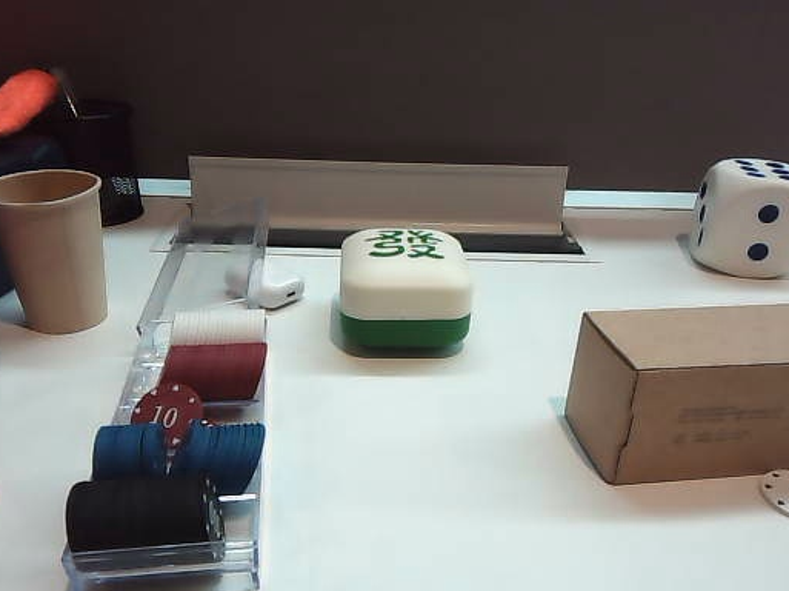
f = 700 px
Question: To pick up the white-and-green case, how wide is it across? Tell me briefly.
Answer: Approximately 84 mm.

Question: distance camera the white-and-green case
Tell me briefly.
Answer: Maybe 436 mm.

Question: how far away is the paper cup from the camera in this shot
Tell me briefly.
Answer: It's about 446 mm away.

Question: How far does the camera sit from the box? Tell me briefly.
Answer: The camera is 337 mm from the box.

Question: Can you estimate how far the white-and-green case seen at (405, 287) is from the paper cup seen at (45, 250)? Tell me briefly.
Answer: About 230 mm, straight-line.

